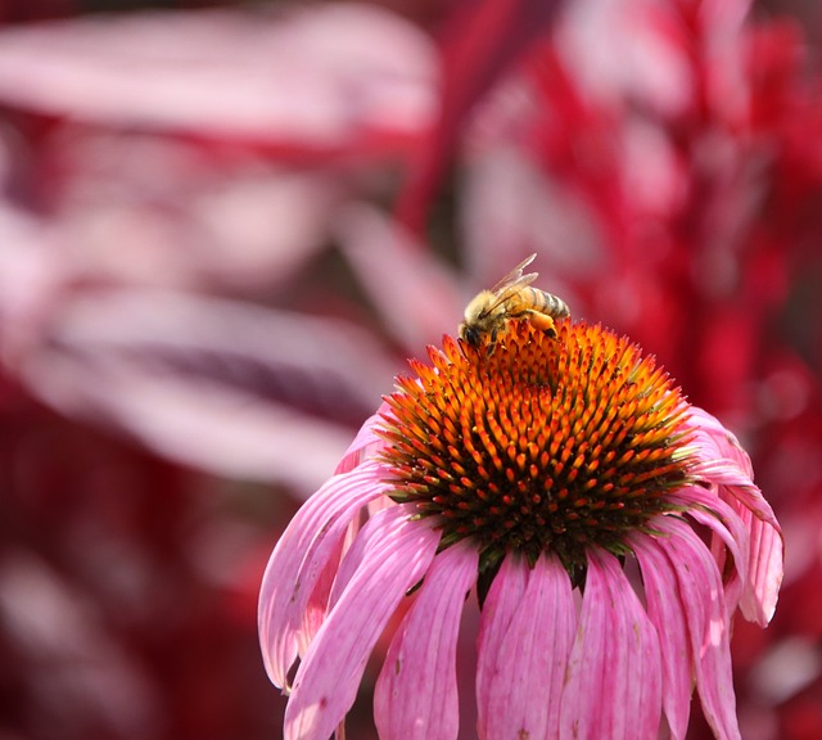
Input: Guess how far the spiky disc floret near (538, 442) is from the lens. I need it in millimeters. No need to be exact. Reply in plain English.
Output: I'd estimate 210 mm.
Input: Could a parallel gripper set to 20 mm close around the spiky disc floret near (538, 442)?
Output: No
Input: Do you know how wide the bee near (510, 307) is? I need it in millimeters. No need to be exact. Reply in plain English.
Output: I'd put it at 5 mm.
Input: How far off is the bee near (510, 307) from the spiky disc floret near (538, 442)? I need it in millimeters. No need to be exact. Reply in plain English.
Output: Estimated: 22 mm.
